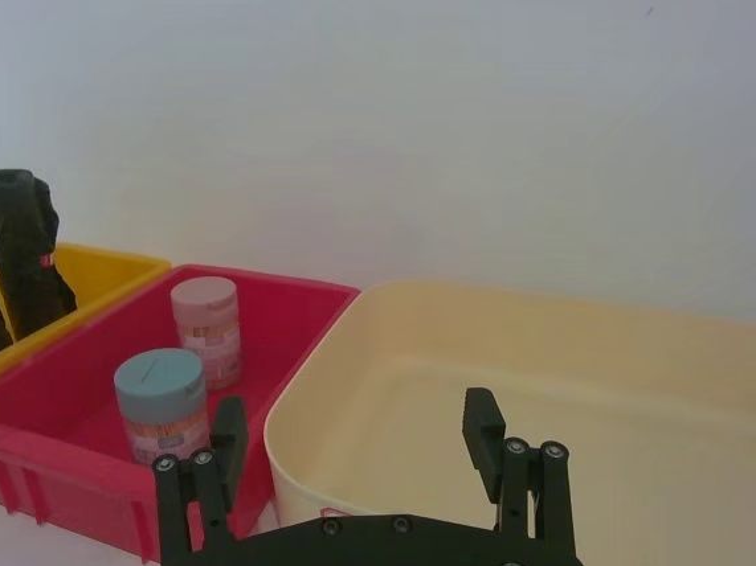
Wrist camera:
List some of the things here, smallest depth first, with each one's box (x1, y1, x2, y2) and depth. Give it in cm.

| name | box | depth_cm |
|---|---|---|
| jar with blue lid | [114, 348, 209, 464] | 27.7 |
| jar with pink lid | [171, 276, 241, 390] | 37.8 |

